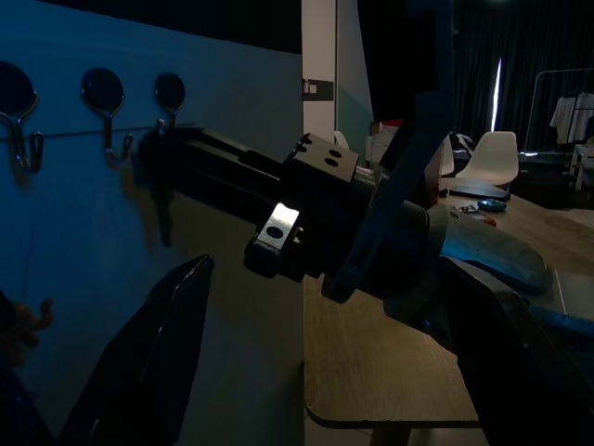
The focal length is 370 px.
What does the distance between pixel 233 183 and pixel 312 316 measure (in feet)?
1.165

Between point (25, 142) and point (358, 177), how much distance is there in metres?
0.122

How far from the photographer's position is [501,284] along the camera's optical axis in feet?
0.281

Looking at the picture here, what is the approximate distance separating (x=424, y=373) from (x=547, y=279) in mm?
260

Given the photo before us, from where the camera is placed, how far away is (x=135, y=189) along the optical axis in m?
0.173

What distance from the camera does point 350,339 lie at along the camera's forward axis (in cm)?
43.7

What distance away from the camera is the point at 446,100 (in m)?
0.111

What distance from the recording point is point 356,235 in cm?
13.8

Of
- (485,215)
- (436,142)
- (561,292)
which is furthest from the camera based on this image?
(485,215)

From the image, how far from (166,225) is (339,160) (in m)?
0.098

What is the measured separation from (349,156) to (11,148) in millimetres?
125

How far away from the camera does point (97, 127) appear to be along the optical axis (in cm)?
15.1

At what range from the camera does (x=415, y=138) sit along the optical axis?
0.386 ft

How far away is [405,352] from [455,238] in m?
0.303

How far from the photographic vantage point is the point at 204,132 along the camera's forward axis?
16.5cm

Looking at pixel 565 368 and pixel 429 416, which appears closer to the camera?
pixel 565 368

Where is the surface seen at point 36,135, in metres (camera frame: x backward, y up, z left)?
(-0.130, 0.032, 0.092)

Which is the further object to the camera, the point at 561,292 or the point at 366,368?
the point at 366,368

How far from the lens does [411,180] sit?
12.4 cm

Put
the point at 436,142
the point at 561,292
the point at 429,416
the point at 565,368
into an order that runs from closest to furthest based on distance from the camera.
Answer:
the point at 565,368 < the point at 436,142 < the point at 561,292 < the point at 429,416

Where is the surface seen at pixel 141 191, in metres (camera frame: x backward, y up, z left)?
(-0.177, 0.016, 0.074)

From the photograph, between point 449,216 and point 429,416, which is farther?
point 429,416

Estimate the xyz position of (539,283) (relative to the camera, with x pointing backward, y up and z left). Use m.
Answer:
(-0.157, -0.025, -0.104)
